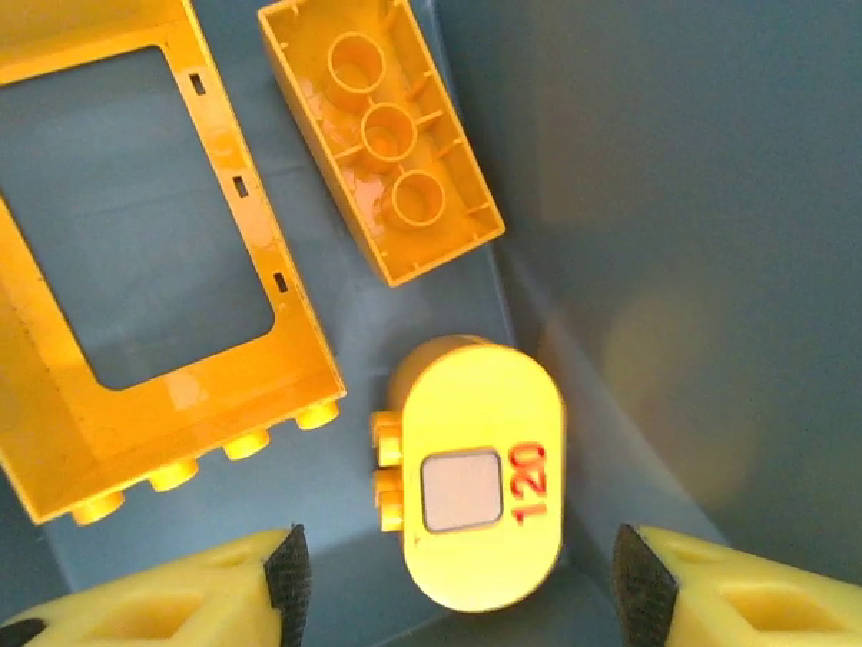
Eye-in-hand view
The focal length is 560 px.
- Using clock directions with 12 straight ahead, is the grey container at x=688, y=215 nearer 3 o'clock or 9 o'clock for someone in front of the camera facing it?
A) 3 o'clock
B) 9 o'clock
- B) 9 o'clock
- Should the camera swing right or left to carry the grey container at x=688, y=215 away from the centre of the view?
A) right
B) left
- B) left
